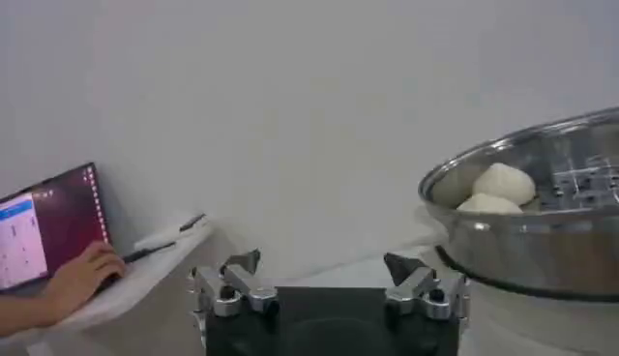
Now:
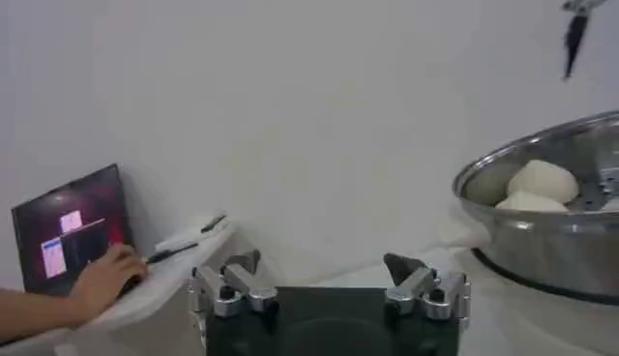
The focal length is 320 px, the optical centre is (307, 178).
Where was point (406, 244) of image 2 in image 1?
[382, 243]
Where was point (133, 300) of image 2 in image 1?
[110, 298]
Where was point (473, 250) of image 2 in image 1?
[436, 248]
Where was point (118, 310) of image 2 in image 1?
[93, 308]
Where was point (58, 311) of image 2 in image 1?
[29, 311]
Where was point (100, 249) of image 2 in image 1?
[75, 248]
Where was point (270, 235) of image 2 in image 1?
[249, 234]
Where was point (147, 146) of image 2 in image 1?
[125, 144]
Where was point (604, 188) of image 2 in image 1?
[557, 190]
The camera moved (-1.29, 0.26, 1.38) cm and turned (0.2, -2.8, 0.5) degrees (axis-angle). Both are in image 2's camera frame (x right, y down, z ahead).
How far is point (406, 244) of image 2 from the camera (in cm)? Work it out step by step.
Match in image 1: (382, 243)
Lens distortion: small
With the camera's turn undone = (382, 243) rotated by (-0.2, 2.8, -0.5) degrees = (399, 244)
Parallax in x = 399 - 406 = -7 px, too small to triangulate
Depth ≈ 71.9 cm
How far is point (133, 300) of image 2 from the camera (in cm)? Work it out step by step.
Match in image 1: (110, 298)
Lens distortion: small
With the camera's turn undone = (110, 298) rotated by (-0.2, 2.8, -0.5) degrees = (132, 297)
Parallax in y = 297 - 300 = -3 px, too small to triangulate
Depth ≈ 49.6 cm
